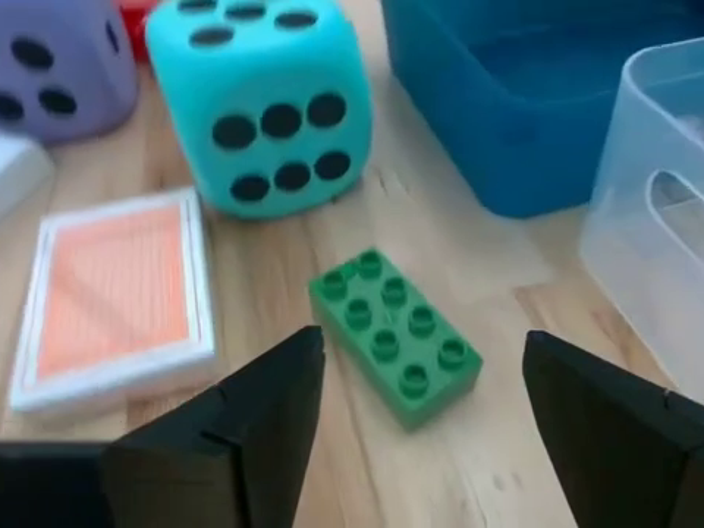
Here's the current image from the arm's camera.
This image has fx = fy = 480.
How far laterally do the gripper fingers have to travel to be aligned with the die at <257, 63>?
Approximately 5.6 cm to the left.
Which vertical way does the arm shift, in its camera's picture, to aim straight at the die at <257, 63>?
Up, as the camera sees it.
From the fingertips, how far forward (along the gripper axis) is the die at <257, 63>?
9.3 cm or so.
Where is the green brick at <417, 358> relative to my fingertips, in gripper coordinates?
It's 0.1 cm to the right, 3.1 cm down and 4.6 cm forward in the gripper's frame.
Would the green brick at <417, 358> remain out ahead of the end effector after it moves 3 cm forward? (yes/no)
Yes.
